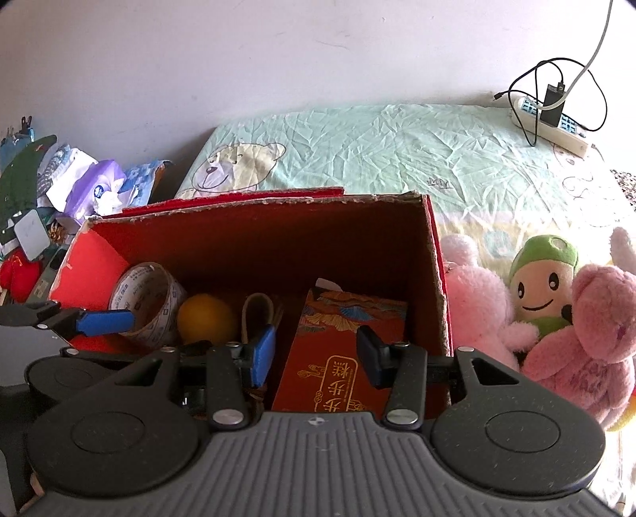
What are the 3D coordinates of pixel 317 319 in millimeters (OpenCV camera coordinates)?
(-1, 41, 207)

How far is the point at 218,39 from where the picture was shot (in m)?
0.36

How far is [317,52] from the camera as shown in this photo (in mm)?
383

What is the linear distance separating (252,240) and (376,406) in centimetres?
13.6

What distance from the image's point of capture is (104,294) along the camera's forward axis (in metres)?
0.22

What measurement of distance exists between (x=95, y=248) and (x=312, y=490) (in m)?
0.27

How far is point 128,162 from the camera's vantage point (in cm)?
55.6

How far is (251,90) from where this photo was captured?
446 millimetres

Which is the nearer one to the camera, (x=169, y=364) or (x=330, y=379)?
(x=169, y=364)

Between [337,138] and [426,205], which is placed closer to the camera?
[426,205]

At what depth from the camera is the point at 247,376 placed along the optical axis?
0.09 meters

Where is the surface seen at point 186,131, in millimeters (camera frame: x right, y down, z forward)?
(-262, -256, 506)

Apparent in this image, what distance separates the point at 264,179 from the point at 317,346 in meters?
0.26

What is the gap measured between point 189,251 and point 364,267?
0.14 m

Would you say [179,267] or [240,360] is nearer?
[240,360]

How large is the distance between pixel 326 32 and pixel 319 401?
0.47m

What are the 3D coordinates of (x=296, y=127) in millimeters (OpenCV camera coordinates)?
(-37, -217, 450)

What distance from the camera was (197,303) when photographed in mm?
216

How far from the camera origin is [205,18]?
13.01 inches

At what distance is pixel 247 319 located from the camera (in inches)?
8.66

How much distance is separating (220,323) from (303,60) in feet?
1.35

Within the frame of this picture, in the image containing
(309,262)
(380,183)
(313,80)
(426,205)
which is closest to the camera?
(426,205)

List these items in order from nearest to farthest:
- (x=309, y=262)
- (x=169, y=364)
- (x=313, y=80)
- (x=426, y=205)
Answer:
(x=169, y=364), (x=426, y=205), (x=309, y=262), (x=313, y=80)
